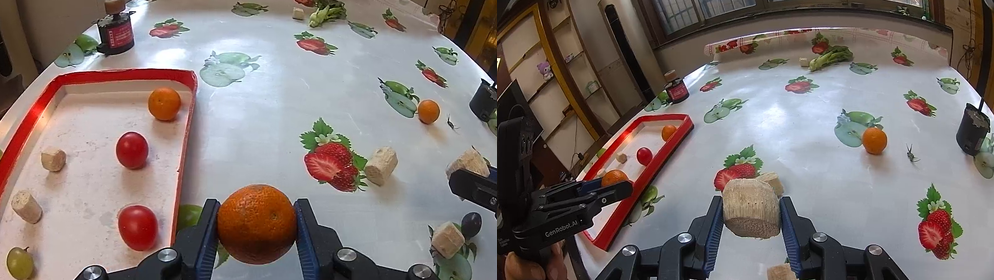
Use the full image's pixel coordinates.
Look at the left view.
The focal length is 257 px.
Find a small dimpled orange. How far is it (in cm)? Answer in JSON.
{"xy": [164, 103], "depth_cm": 24.8}
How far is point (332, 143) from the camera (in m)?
0.273
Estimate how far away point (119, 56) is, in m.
0.361
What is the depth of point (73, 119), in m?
0.254
